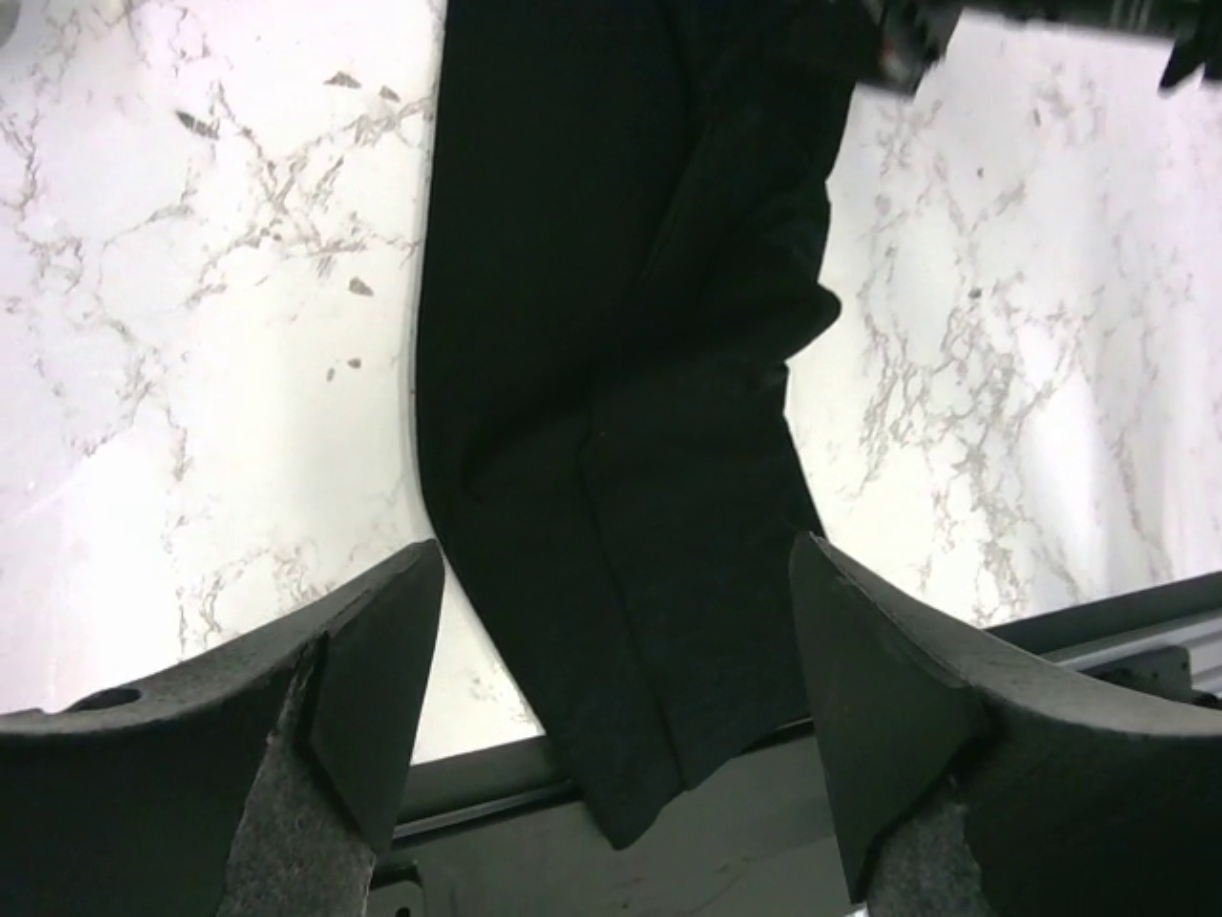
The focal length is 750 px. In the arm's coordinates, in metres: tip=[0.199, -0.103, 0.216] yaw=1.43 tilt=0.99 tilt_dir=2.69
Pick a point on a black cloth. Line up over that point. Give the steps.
Black cloth: at (621, 297)
Going straight down, the gripper lands at: (420, 522)
Error right in the picture ≈ 0.097 m
Error up in the picture ≈ 0.112 m
Picture right, in the arm's axes = (cos(yaw), sin(yaw)) = (cos(1.43), sin(1.43)) = (0.140, 0.990)
Picture up, in the arm's axes = (-sin(yaw), cos(yaw)) = (-0.990, 0.140)
Move = error right · picture right + error up · picture up = 0.097 · (0.140, 0.990) + 0.112 · (-0.990, 0.140) = (-0.097, 0.112) m
New position = tip + move = (0.199, -0.103) + (-0.097, 0.112) = (0.102, 0.009) m
Distance to move = √((-0.097)² + 0.112²) = 0.148 m
Lined up to begin with (within 0.02 m)? 0.148 ≥ 0.02, so no
